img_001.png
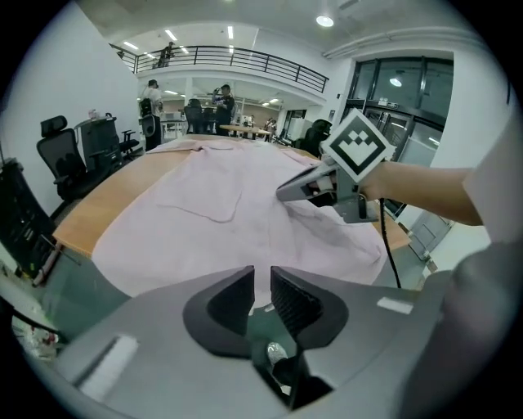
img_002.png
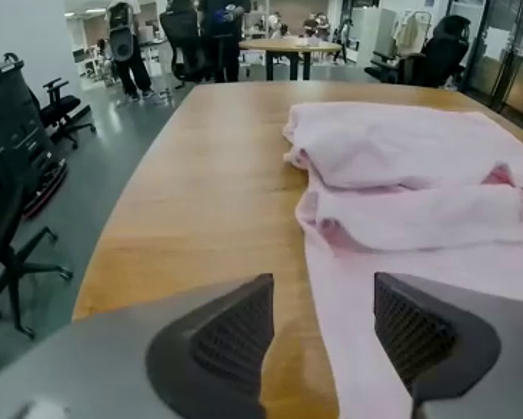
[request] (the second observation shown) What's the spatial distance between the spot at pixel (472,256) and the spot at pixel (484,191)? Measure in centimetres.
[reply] 9.0
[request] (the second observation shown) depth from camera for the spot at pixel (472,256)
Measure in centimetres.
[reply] 14.8
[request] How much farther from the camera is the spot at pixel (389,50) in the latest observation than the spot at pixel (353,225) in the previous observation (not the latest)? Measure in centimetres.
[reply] 351.2
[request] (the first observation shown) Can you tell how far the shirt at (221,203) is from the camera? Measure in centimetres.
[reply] 22.1
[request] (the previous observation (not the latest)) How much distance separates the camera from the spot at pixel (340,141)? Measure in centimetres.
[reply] 12.0
